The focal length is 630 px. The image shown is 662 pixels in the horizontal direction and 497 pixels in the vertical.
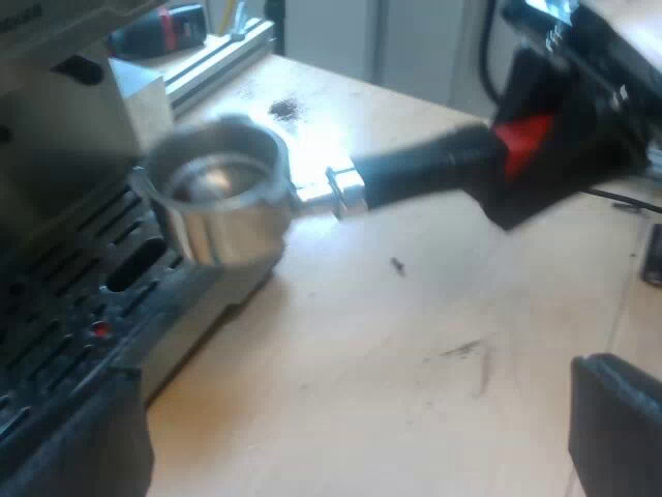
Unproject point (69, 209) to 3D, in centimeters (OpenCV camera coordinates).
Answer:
(-19.4, -3.9, 45.4)

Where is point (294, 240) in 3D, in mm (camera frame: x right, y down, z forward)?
(-38, -20, 531)

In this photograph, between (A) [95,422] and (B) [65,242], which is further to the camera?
(B) [65,242]

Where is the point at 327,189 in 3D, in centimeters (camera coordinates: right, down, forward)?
(-0.6, -3.6, 30.2)

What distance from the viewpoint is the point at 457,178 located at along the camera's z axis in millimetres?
307

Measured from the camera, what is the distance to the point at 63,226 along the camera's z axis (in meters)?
0.441

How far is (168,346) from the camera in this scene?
396 mm

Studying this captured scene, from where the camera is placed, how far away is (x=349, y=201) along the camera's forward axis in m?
0.299

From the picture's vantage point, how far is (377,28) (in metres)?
1.451

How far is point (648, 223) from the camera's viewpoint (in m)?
0.570

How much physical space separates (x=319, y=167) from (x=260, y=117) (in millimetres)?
105

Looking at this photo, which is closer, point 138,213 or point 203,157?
point 203,157

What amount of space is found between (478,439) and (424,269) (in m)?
0.154

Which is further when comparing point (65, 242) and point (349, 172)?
point (65, 242)

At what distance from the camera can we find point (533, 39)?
0.313 metres

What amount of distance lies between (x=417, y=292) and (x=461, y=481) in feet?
0.515

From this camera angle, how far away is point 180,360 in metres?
0.436

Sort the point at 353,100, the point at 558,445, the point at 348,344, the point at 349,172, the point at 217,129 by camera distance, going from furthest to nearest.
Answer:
the point at 353,100, the point at 348,344, the point at 558,445, the point at 217,129, the point at 349,172

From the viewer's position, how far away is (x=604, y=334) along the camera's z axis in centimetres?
47.3

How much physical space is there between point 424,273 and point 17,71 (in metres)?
0.337

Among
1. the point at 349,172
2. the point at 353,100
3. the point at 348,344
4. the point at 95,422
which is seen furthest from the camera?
the point at 353,100

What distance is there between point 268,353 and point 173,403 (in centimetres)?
7.2

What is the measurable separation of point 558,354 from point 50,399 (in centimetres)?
33.6
